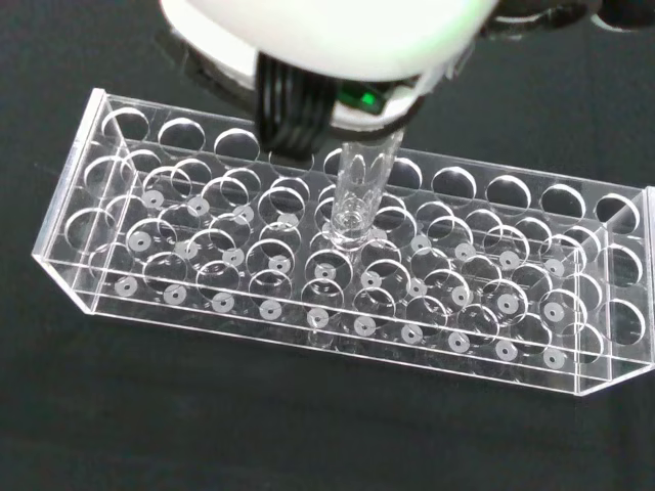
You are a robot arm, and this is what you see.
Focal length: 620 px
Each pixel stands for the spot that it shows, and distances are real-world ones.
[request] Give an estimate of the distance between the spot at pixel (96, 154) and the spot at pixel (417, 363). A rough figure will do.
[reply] Straight-line distance, the spot at pixel (96, 154) to the spot at pixel (417, 363): 18 cm.
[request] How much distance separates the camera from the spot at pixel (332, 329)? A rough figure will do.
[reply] From the look of it, the spot at pixel (332, 329) is 31 cm from the camera.
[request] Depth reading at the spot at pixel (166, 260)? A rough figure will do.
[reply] The spot at pixel (166, 260) appears at a camera distance of 31 cm.
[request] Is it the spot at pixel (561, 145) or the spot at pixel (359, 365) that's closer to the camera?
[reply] Between the spot at pixel (561, 145) and the spot at pixel (359, 365), the one more in the foreground is the spot at pixel (359, 365).
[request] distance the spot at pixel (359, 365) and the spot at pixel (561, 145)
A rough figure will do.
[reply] Going straight from the spot at pixel (359, 365) to the spot at pixel (561, 145) covers 18 cm.
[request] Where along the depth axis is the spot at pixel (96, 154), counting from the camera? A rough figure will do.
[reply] The depth of the spot at pixel (96, 154) is 27 cm.
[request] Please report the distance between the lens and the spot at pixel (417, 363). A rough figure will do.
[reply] The spot at pixel (417, 363) is at a depth of 31 cm.
